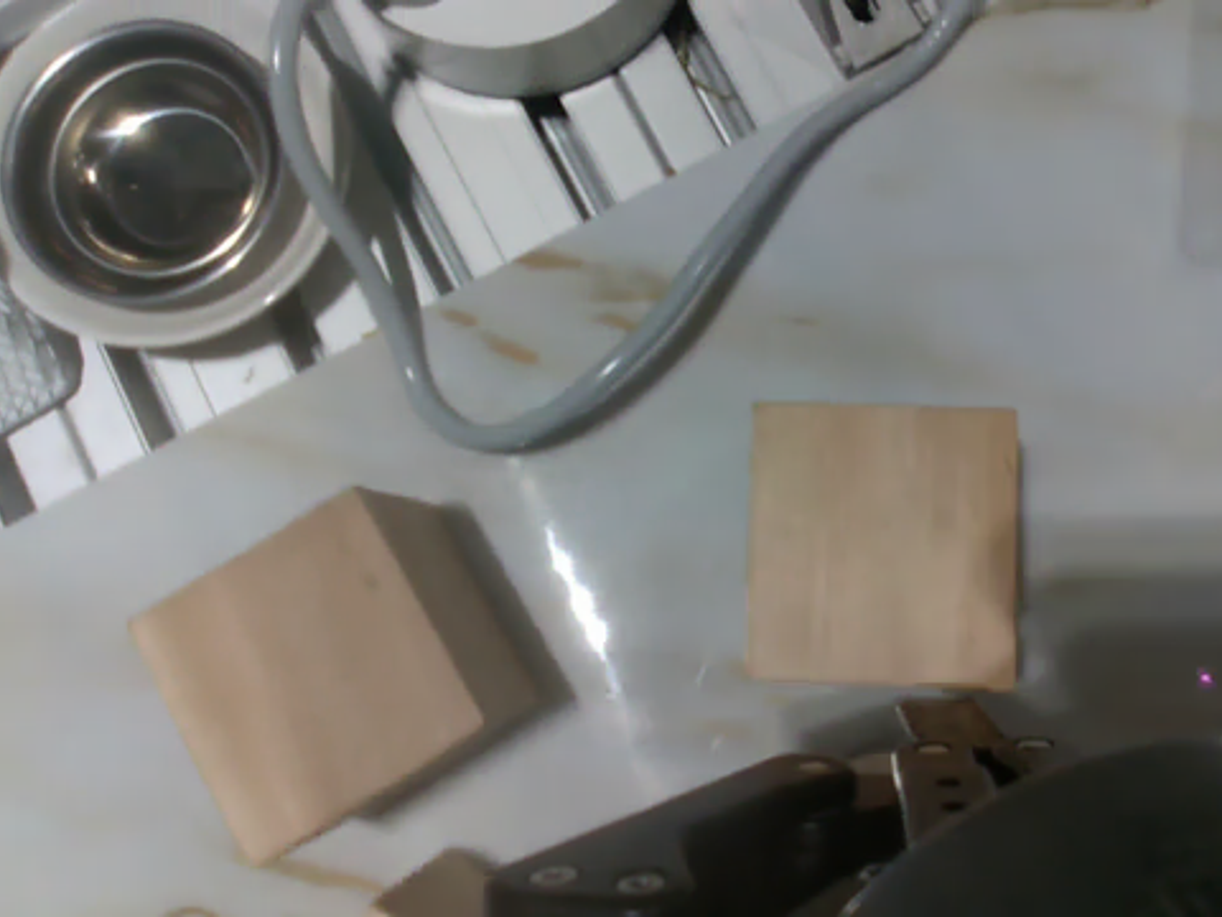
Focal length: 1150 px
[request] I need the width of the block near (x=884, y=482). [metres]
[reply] 0.058 metres
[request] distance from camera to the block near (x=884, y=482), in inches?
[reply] 9.9 inches
